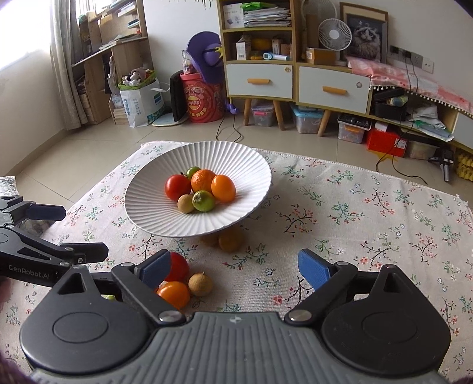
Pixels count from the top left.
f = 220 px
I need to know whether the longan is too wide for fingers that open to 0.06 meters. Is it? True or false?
False
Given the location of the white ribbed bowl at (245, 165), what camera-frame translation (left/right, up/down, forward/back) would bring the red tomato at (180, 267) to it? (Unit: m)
right by 0.072, up by 0.122, forward by 0.113
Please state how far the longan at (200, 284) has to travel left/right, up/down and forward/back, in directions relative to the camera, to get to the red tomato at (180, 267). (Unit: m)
left by 0.022, up by 0.012, forward by 0.012
